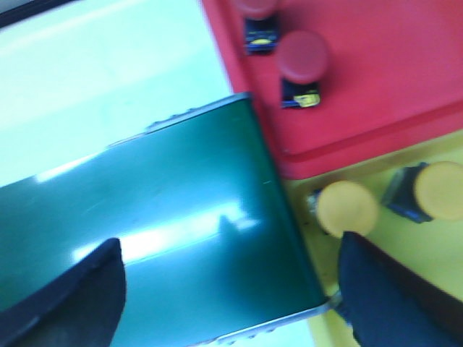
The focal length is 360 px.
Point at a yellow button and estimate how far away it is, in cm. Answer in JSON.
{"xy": [438, 187], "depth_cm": 22.5}
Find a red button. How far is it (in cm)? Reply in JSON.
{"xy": [302, 50], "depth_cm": 24.2}
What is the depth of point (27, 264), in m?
0.26
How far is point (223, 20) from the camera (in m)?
0.31
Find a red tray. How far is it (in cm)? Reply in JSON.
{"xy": [391, 84], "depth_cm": 30.8}
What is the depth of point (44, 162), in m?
0.34
